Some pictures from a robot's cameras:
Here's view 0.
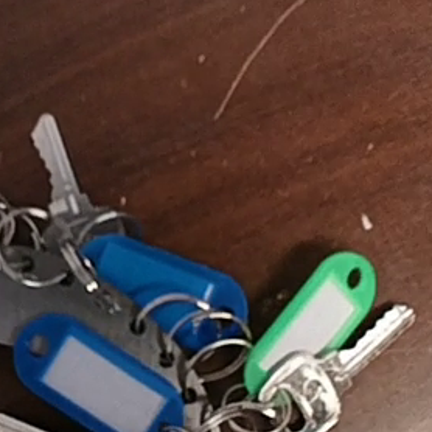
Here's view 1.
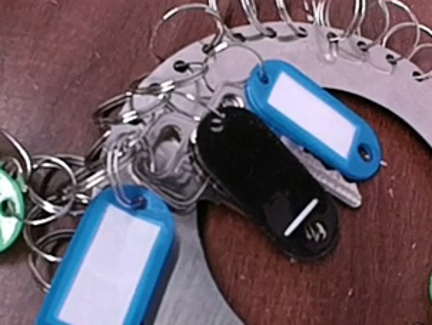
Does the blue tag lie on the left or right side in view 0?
left
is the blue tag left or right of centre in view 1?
right
